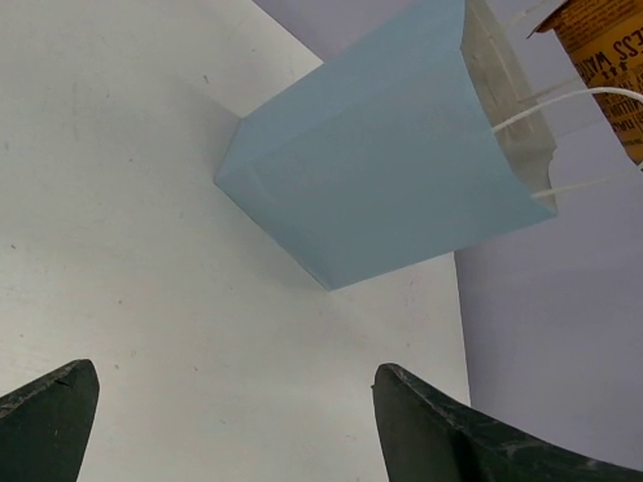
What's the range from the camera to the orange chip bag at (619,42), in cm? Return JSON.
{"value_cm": 35.7}
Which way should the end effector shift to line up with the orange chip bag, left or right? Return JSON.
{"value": "right"}
